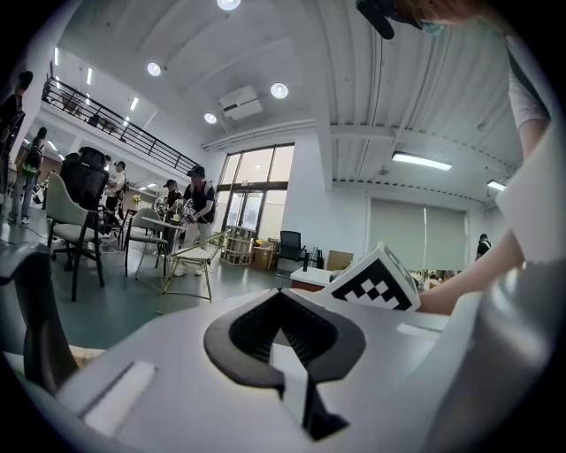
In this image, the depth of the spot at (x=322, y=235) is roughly 11.2 feet.
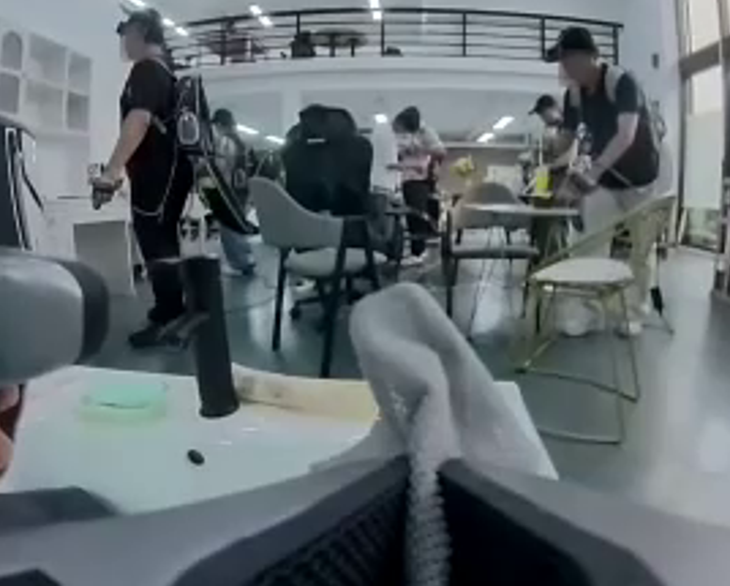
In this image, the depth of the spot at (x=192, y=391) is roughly 1.6 feet.
